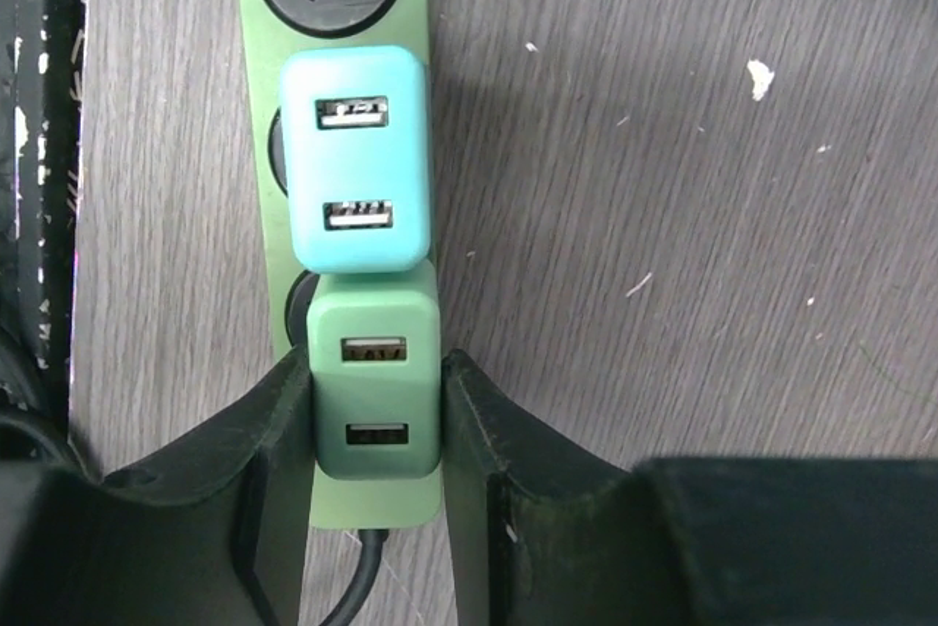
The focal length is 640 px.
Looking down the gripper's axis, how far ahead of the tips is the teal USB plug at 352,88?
12 millimetres
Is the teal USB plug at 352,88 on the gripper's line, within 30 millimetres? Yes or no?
no
